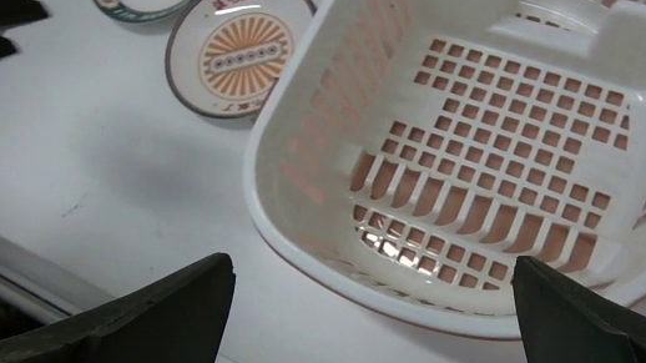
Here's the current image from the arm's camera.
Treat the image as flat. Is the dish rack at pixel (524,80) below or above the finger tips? above
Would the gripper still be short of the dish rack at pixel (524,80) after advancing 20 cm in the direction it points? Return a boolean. true
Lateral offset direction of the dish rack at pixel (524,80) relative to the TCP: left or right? right
